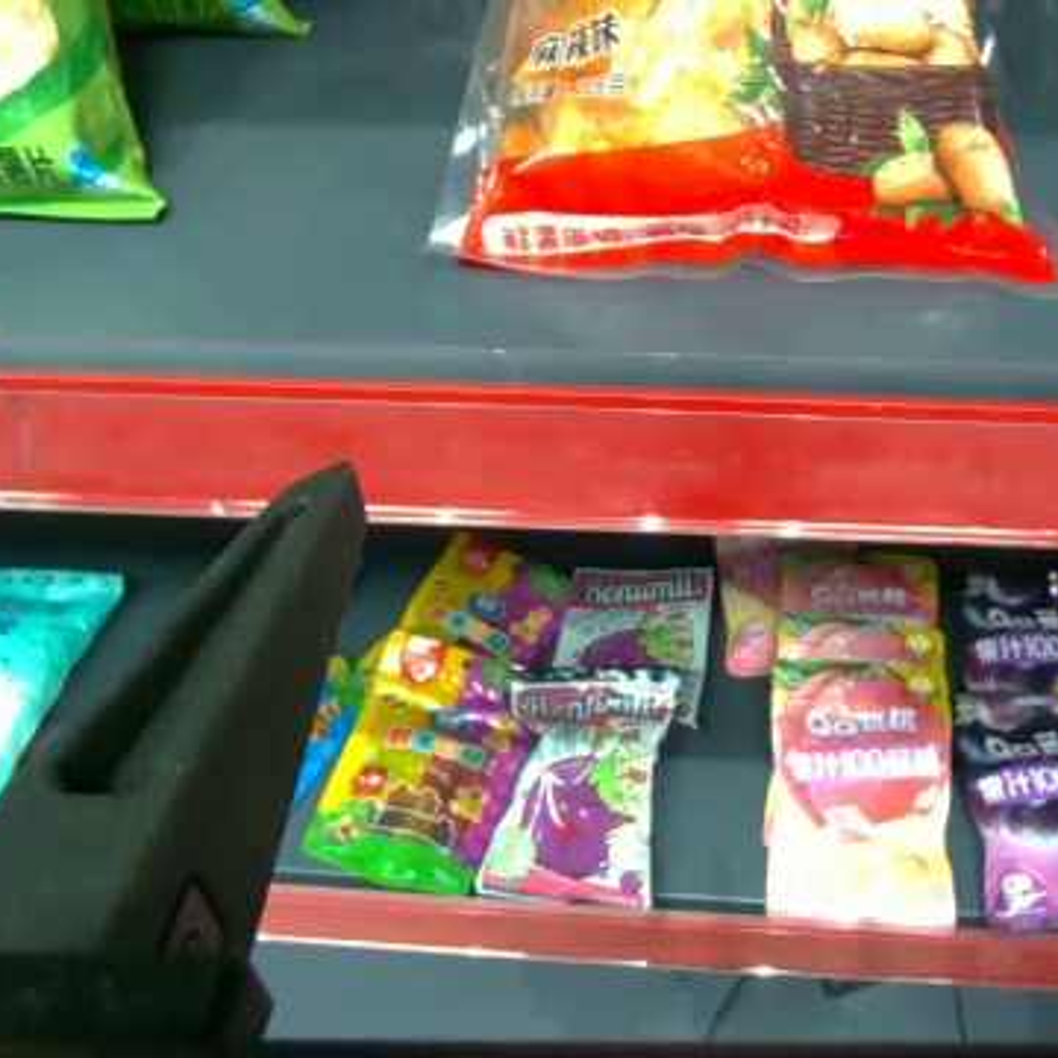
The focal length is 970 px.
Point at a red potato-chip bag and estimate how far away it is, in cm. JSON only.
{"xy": [700, 133], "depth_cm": 27.4}
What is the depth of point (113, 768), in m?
0.08
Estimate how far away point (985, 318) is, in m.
0.28
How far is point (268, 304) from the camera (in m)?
0.28
